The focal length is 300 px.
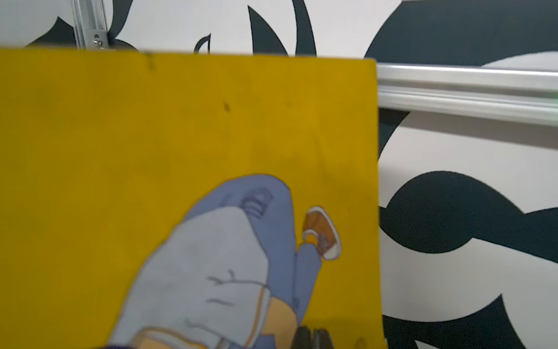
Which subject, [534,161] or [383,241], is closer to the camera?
[534,161]

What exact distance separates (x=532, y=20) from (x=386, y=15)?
4.01 inches

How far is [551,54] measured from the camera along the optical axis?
0.174 m

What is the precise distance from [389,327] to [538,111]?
0.245 meters

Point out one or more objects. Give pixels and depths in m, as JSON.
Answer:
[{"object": "bright yellow cartoon-cover paperback", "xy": [140, 143], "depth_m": 0.076}]

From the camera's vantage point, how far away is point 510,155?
0.205 m

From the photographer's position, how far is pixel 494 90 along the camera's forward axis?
17.6 cm

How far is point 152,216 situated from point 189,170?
1.4 centimetres

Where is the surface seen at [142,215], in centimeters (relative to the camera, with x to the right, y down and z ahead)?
(-3.3, 0.9, 7.9)

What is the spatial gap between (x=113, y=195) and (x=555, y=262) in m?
0.284

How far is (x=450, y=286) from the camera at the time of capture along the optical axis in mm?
259

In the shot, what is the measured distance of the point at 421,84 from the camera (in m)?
0.205

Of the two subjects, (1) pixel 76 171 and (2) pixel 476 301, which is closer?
(1) pixel 76 171

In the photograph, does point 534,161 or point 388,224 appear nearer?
point 534,161

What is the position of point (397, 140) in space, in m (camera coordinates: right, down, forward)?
(0.107, -0.028, 0.257)

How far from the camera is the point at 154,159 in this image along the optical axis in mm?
79

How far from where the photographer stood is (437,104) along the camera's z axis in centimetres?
19.8

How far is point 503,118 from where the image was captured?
17.3cm
